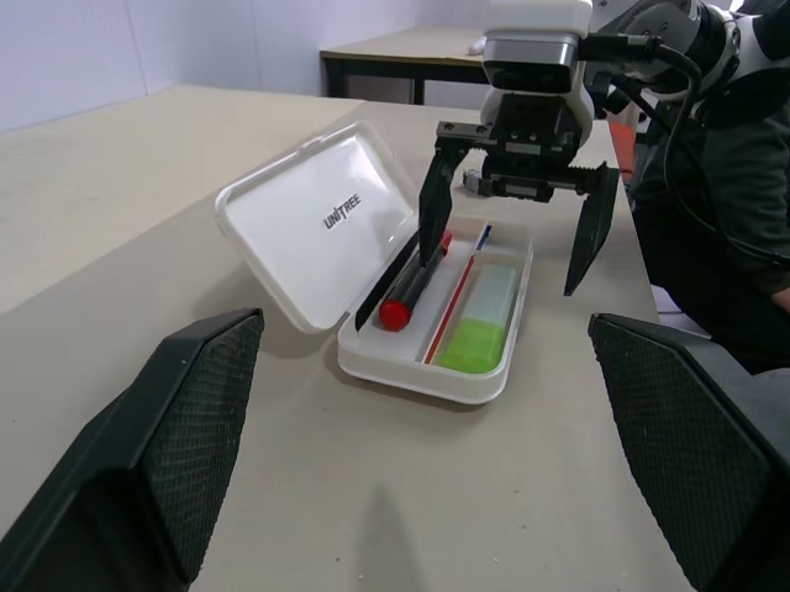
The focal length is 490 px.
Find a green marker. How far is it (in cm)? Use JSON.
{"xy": [475, 345], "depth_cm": 25.8}
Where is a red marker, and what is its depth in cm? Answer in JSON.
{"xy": [396, 311], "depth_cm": 28.0}
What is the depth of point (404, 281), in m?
0.306
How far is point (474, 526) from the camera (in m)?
0.186
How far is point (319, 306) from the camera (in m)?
0.264
